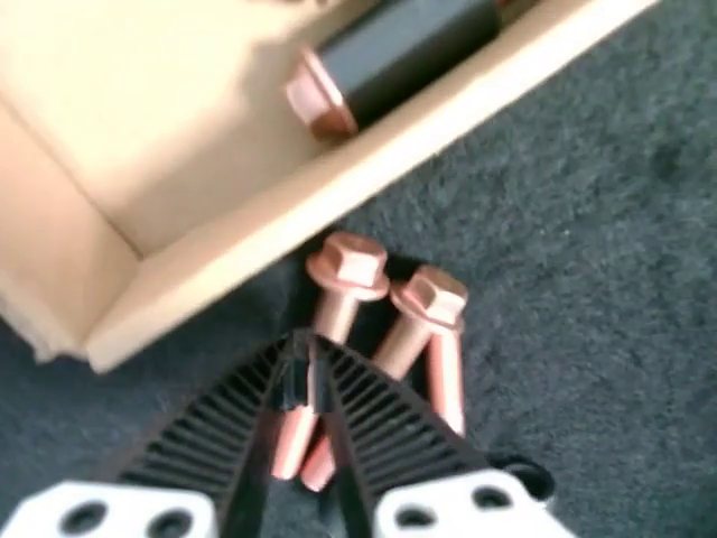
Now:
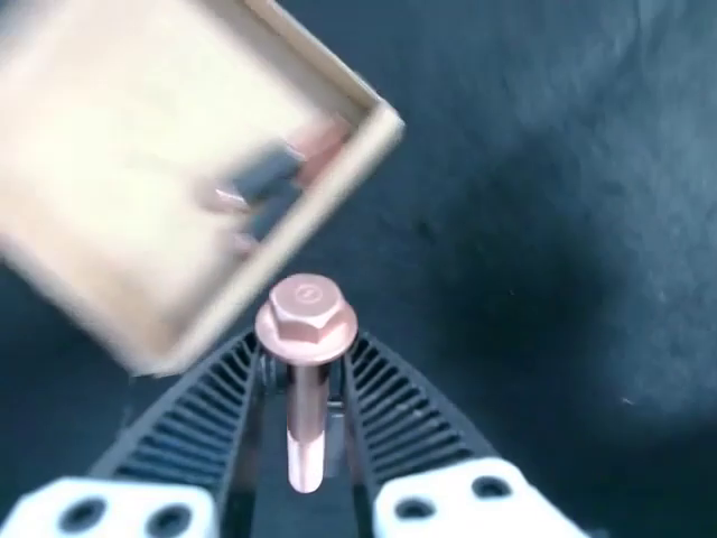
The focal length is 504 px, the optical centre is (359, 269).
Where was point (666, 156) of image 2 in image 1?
out of view
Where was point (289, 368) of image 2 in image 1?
moved
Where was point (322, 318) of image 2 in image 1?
moved
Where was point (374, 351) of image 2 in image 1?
on the gripper
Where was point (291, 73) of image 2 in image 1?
out of view
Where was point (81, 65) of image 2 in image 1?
out of view
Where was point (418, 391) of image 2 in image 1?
on the gripper
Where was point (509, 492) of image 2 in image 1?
on the gripper
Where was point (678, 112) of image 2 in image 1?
out of view
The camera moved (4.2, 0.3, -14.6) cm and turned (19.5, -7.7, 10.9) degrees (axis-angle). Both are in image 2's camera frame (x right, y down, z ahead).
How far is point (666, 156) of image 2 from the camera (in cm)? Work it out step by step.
Same point in image 1: out of view, so can't triangulate
Depth by eye ≈ 24.8 cm
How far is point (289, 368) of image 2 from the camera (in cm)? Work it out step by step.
Same point in image 1: it moved, so can't triangulate
Depth by eye ≈ 11.4 cm
